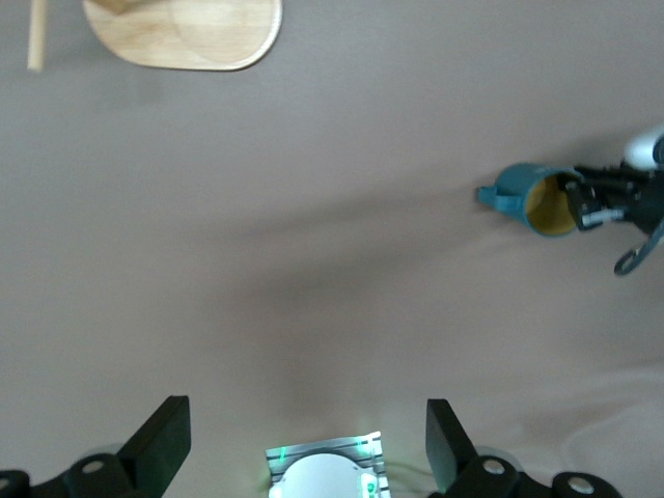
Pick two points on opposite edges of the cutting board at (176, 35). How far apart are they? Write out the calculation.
Physical span ~ 20.7 cm
Opposite edges: (97, 35), (276, 35)
Span in the image = 276 - 97 = 179 px
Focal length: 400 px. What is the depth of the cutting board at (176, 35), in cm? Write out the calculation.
Distance = focal length * physical span / span in the image = 400 * 20.7 / 179 = 46.3 cm
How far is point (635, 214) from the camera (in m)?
0.421
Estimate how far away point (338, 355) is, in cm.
62.1
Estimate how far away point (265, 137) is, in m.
0.510
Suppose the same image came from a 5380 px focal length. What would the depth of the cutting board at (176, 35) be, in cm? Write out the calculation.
Distance = focal length * physical span / span in the image = 5380 * 20.7 / 179 = 622.2 cm
